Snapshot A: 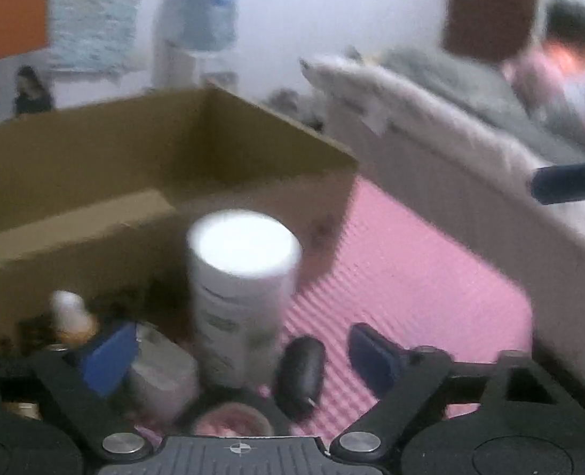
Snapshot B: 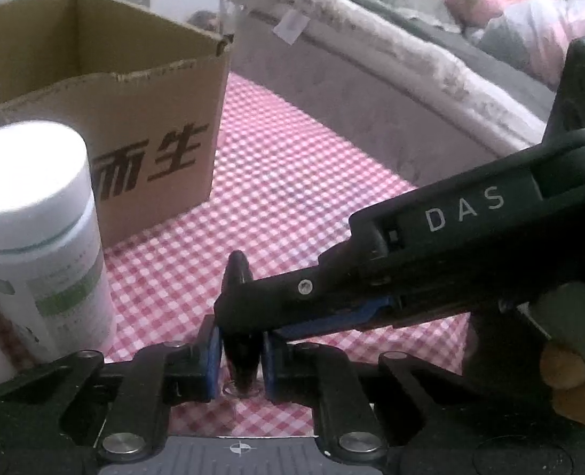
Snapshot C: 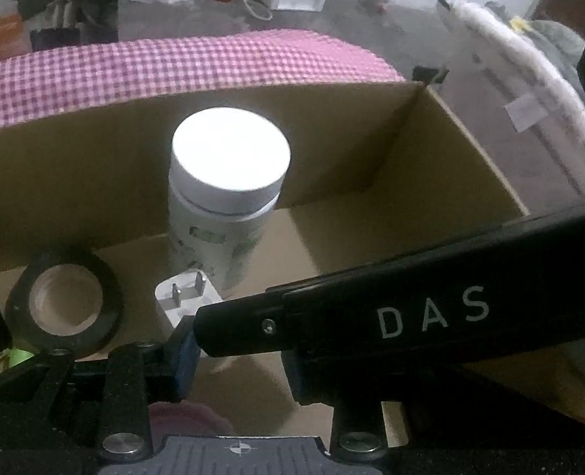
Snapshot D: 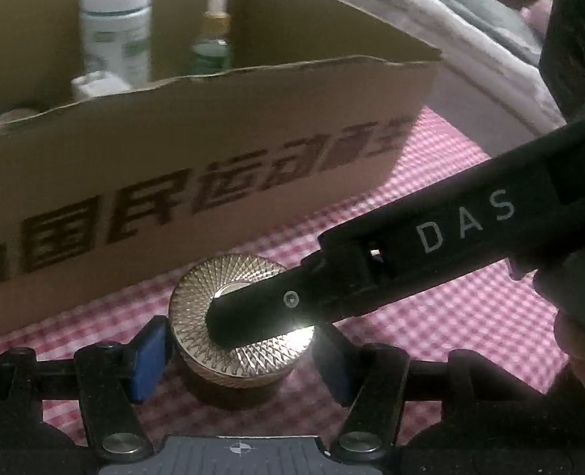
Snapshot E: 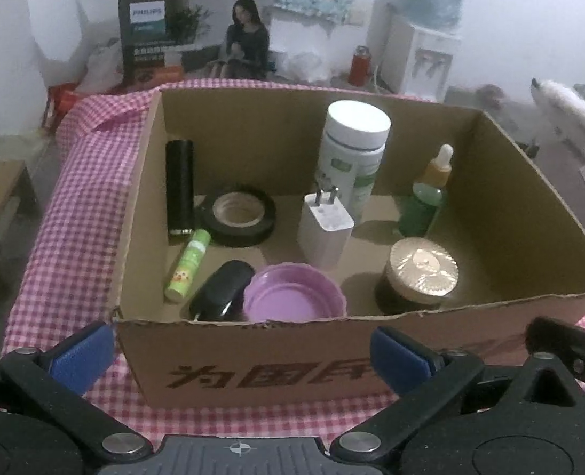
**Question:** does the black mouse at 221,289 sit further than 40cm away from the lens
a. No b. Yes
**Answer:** a

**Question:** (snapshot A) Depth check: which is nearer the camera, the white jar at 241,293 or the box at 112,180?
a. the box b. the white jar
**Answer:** b

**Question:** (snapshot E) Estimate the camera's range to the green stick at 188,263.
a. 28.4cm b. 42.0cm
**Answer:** a

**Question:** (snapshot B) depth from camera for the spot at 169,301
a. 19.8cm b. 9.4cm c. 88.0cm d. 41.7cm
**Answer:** a

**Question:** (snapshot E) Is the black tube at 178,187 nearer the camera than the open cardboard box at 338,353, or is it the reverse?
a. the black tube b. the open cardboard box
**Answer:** b

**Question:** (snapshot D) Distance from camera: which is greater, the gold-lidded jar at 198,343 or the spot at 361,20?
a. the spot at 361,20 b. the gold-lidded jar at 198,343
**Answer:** a

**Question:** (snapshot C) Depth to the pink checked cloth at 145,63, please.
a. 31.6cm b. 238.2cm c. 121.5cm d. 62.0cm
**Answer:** a

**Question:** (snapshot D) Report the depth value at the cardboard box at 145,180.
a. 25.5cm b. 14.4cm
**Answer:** b

